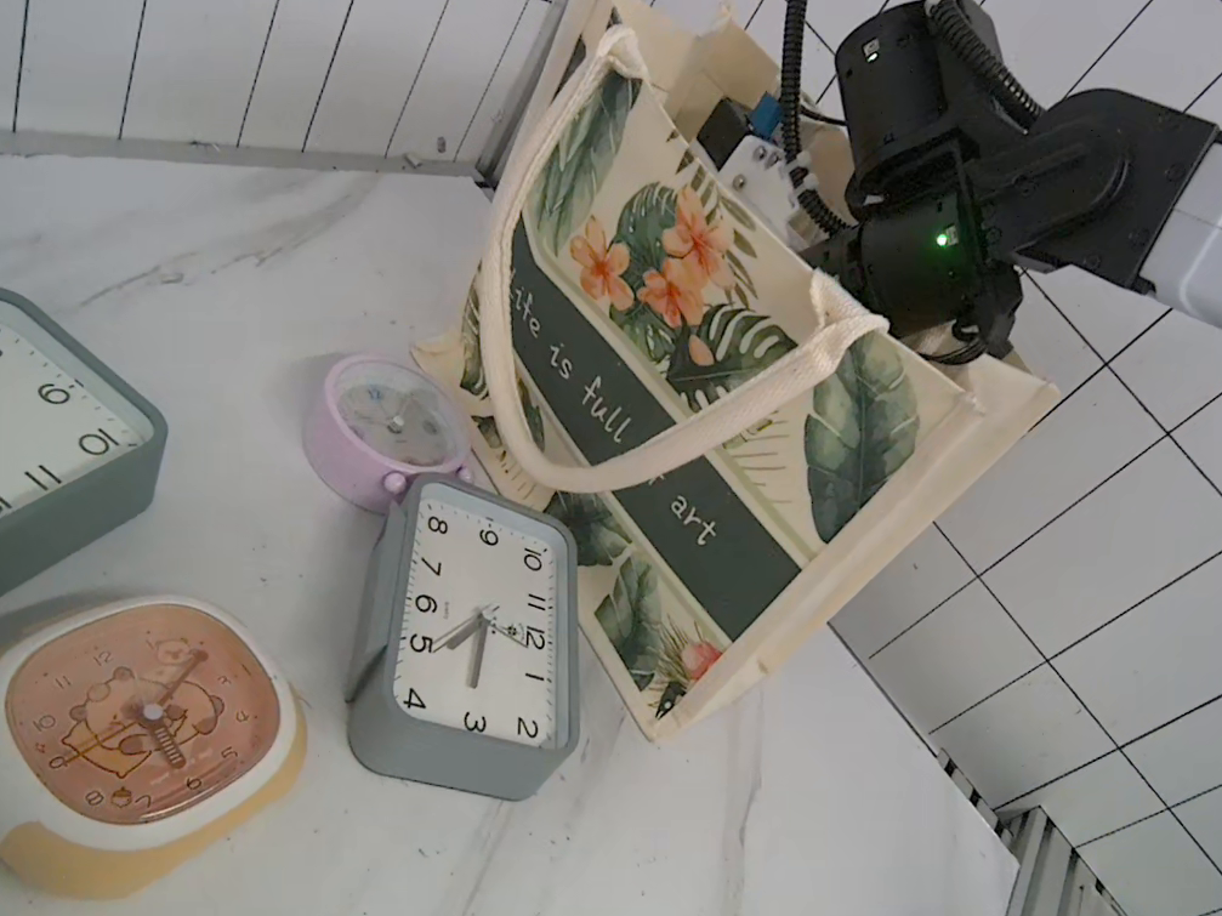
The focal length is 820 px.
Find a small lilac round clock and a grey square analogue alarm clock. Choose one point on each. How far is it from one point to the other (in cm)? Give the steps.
Small lilac round clock: at (384, 434), depth ≈ 43.8 cm
Grey square analogue alarm clock: at (465, 707), depth ≈ 36.6 cm
Gap across the image ≈ 13.9 cm
Depth gap = 43.8 − 36.6 = 7.2 cm
Total distance = √(gap across the image² + depth gap²) = √(13.9² + 7.2²) = 15.7 cm
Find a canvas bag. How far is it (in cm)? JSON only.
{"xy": [716, 419], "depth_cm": 36.3}
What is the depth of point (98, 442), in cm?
33.8
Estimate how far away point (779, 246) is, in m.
0.346
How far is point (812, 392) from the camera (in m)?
0.359
